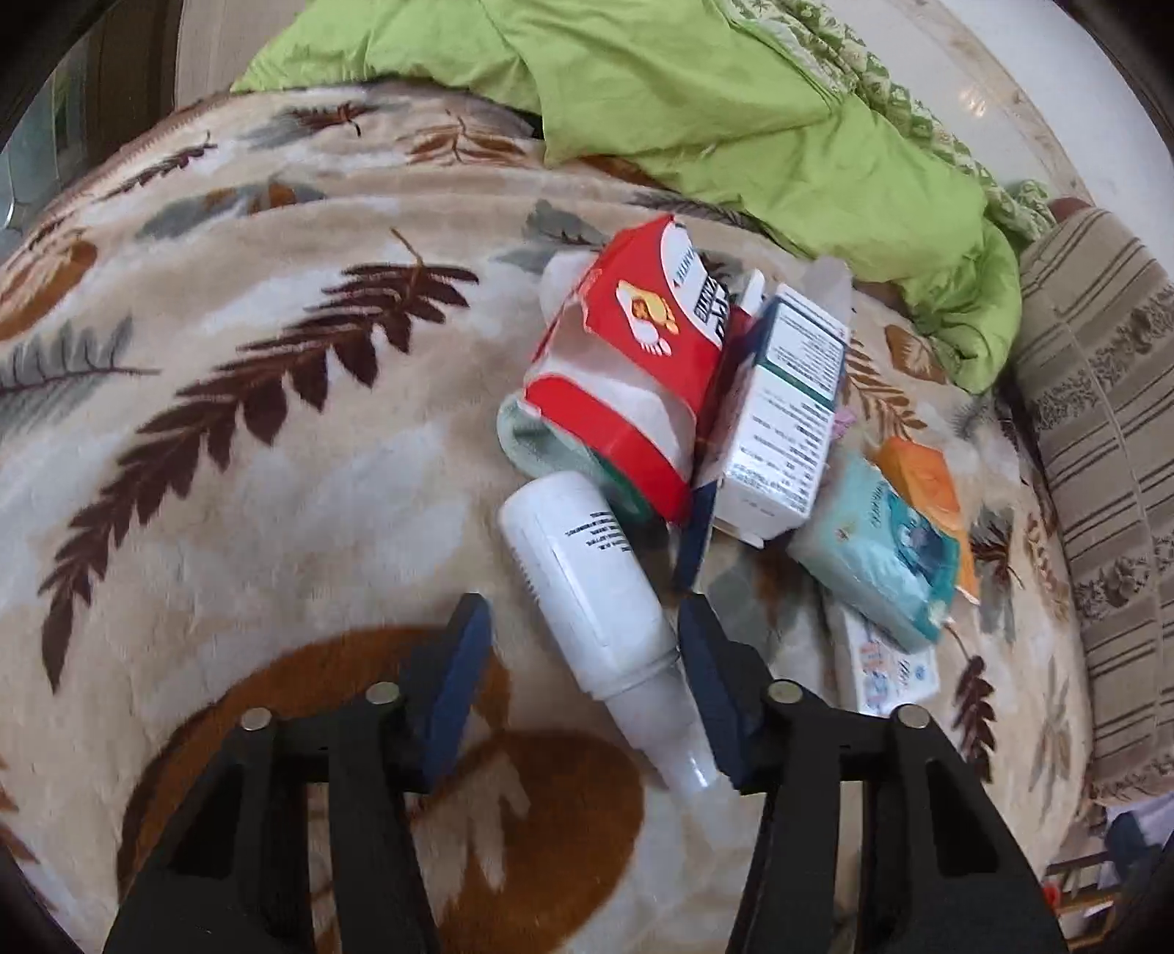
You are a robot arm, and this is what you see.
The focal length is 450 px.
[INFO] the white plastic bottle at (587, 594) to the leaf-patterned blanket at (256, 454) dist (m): 0.112
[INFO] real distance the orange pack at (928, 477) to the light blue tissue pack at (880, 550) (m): 0.117
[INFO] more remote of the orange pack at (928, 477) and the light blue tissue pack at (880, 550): orange pack
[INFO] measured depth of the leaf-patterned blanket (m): 0.116
